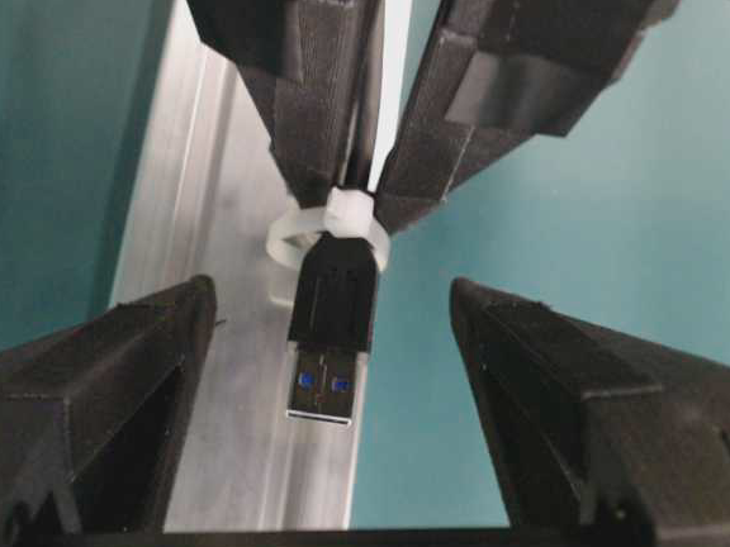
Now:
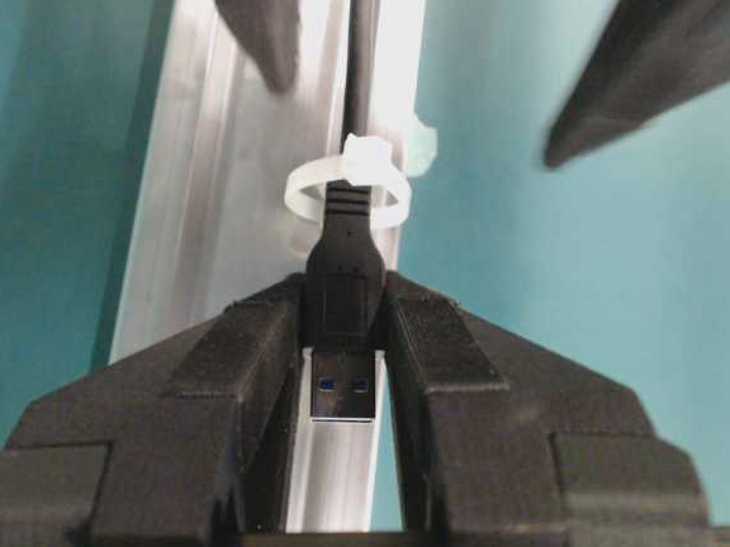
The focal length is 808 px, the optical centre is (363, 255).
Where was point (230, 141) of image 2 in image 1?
[214, 183]
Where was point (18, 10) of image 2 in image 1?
[8, 47]
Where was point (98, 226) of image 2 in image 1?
[81, 262]
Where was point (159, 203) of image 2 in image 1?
[142, 243]
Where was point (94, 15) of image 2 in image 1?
[83, 54]
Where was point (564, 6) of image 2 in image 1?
hidden
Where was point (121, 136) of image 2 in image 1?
[106, 173]
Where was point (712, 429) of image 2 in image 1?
hidden
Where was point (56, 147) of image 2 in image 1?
[42, 183]
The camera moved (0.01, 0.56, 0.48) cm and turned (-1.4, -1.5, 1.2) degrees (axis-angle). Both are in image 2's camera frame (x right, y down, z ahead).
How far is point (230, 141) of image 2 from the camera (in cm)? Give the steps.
In image 1: (214, 183)
Lens distortion: small
Corrected for the turn = (214, 183) rotated by (1.4, 1.5, -1.2) degrees = (234, 166)
Disparity in y = 166 − 141 = 25 px
Pixels from centre = 166 − 255 = -89 px
Depth = (focal length × move down − pixels from centre × move ahead) / disparity = (808 × 0.56 − (-89) × 0.48) / 25 = (452.48 − (-42.72)) / 25 = 495.2 / 25 = 19.8 cm
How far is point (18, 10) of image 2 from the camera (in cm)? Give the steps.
In image 1: (8, 47)
Lens distortion: small
Corrected for the turn = (8, 47) rotated by (1.4, 1.5, -1.2) degrees = (26, 36)
Disparity in y = 36 − 10 = 26 px
Pixels from centre = 36 − 255 = -219 px
Depth = (focal length × move down − pixels from centre × move ahead) / disparity = (808 × 0.56 − (-219) × 0.48) / 26 = (452.48 − (-105.12)) / 26 = 557.6 / 26 = 21.4 cm
